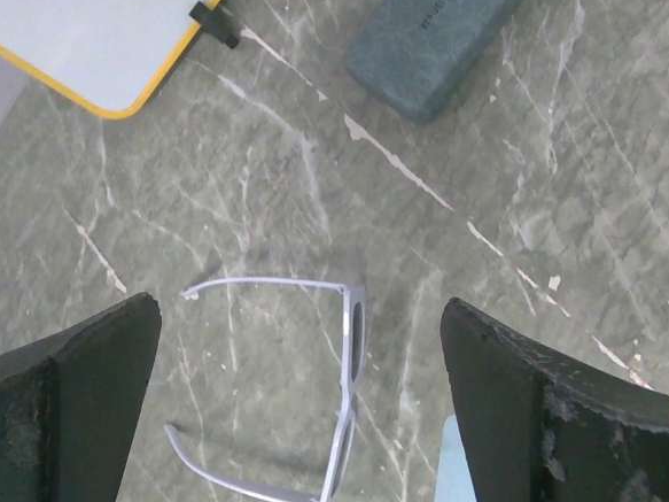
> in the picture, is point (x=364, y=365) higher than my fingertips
no
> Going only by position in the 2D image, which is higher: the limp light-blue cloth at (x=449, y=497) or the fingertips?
the fingertips
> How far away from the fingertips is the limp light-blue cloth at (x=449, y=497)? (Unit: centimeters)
24 cm
